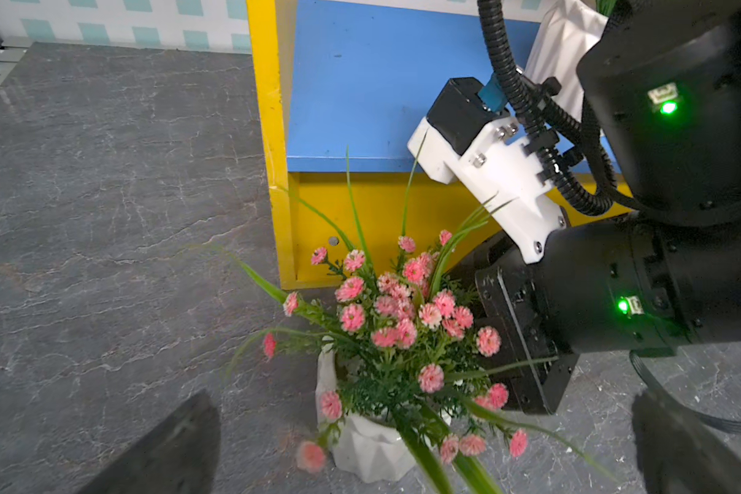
* **claw alignment to the white pot at [370, 451]:** Left 1.2 inches, then down 6.0 inches.
* **fingertip distance (the pink-flowered potted plant at [403, 346]):** 2.9 inches.
* **the white pot at [370, 451] forward separation from the gripper tips along the tool axis:** 3.5 inches.
